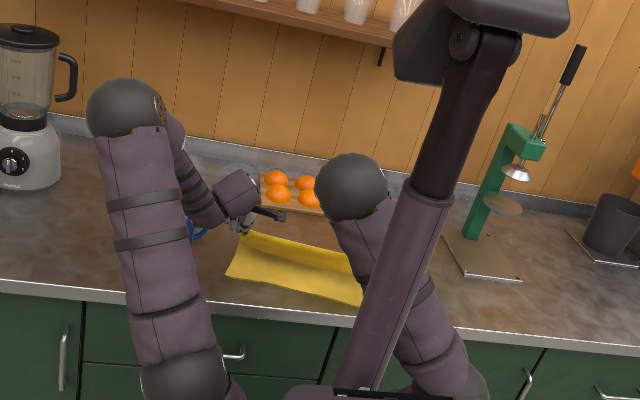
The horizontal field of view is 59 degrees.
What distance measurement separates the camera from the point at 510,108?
184.0 centimetres

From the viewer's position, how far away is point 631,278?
1.765m

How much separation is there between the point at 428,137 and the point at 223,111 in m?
1.270

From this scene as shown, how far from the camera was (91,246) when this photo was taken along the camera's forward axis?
4.121 feet

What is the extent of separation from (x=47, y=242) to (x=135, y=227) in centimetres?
64.9

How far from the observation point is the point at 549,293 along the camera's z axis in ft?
5.132

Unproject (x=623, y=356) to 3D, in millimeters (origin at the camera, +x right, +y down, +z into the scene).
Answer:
(793, 409, 1483)

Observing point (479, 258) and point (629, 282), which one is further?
point (629, 282)

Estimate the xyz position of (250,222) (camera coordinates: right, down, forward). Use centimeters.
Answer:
(-15.1, 4.9, 123.6)

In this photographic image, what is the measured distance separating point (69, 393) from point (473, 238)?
1152mm

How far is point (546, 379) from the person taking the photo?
1.489m

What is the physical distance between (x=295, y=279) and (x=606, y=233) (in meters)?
1.084

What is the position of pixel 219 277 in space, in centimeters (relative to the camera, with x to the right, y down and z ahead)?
(-22.5, 17.4, 127.2)

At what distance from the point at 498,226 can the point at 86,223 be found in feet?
4.095

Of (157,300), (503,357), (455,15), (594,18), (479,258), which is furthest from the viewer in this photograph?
(594,18)

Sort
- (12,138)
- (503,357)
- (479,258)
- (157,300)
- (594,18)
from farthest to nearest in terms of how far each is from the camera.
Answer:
(594,18), (479,258), (503,357), (12,138), (157,300)

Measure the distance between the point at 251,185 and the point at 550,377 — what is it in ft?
3.232

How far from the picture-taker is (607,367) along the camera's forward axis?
1.497 metres

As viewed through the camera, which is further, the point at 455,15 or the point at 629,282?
the point at 629,282

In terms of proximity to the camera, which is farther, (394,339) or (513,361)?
(513,361)

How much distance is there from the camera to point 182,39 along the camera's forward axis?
5.249 feet

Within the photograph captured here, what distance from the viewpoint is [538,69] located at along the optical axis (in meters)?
1.784

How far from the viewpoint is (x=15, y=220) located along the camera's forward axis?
4.167ft
